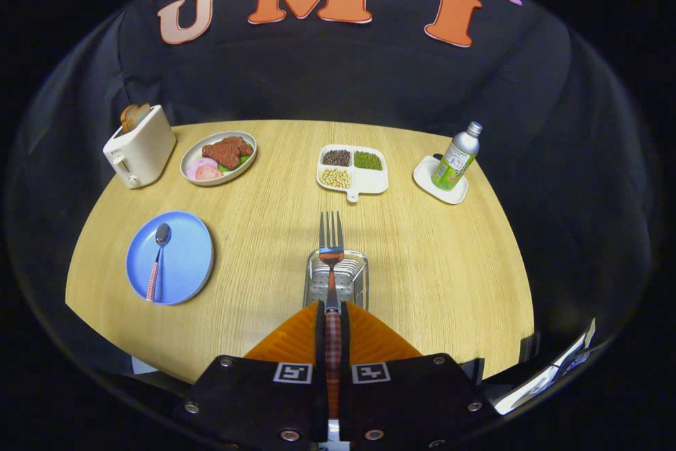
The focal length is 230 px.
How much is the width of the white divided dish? approx. 6.2 inches
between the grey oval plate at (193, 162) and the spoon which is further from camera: the grey oval plate
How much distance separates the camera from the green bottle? approx. 15.2 inches
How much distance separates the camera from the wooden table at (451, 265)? approx. 14.0 inches
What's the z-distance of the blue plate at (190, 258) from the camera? approx. 13.4 inches
